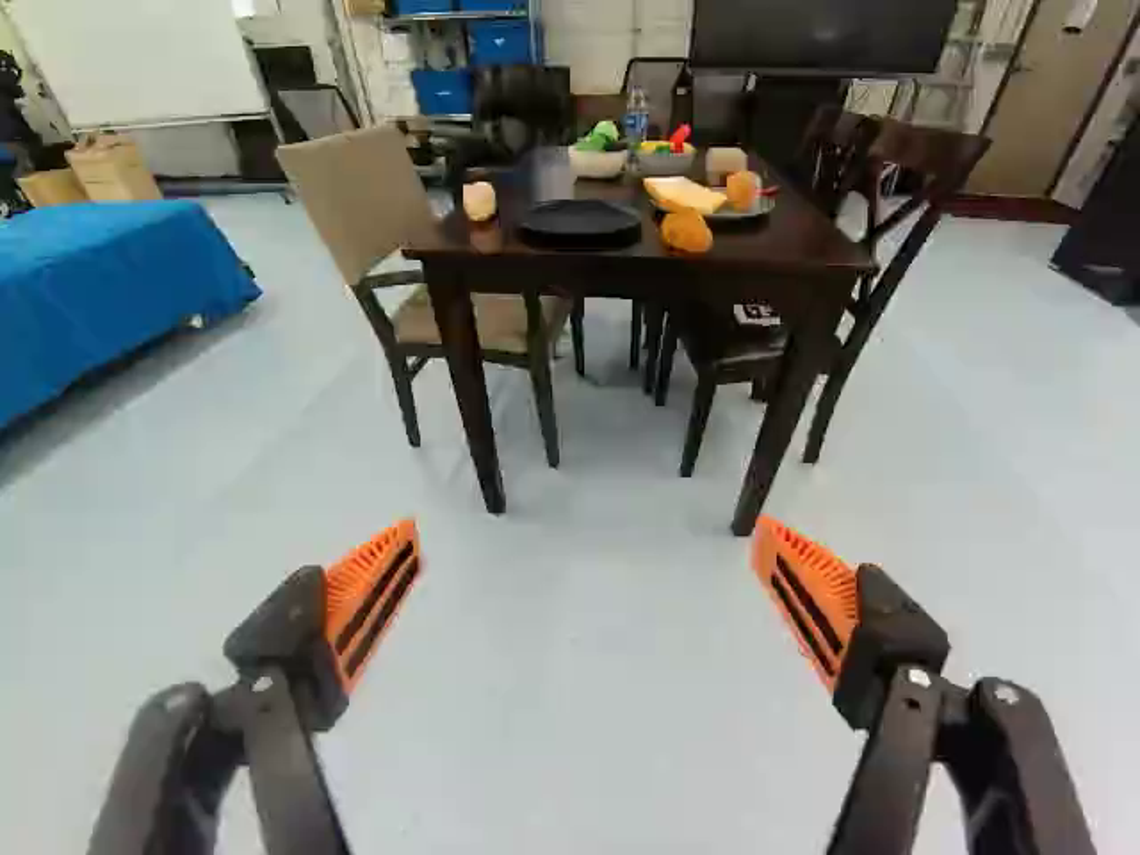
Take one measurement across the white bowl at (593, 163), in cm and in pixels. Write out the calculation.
Physical span: about 13.5 cm
Endpoints: (571, 162), (625, 165)
Span in the image = sqrt((625 - 571)^2 + (165 - 162)^2) = 54 px
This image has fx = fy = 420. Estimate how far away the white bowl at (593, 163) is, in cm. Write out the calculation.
Depth = focal length * physical span / span in the image = 420 * 13.5 / 54 = 105.0 cm
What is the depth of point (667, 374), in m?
1.47
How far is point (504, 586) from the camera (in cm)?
103.7
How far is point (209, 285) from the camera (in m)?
1.95
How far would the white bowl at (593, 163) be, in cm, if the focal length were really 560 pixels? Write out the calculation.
Depth = focal length * physical span / span in the image = 560 * 13.5 / 54 = 140.0 cm
